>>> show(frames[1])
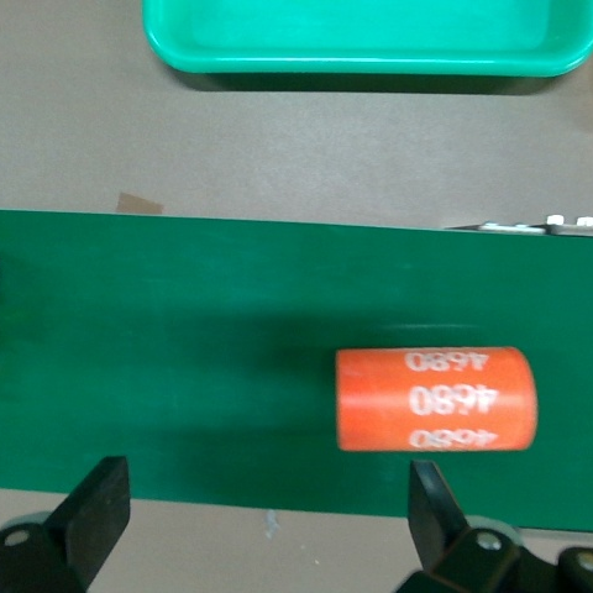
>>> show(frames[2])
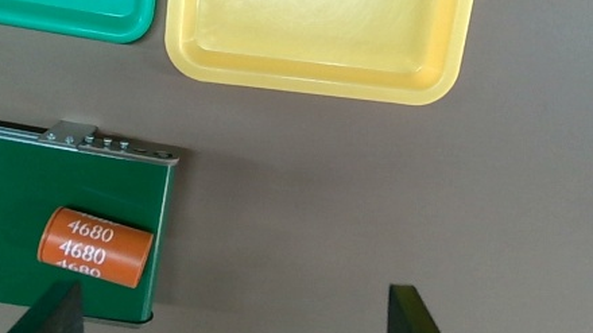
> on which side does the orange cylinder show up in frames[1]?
Right
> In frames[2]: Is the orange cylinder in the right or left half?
Left
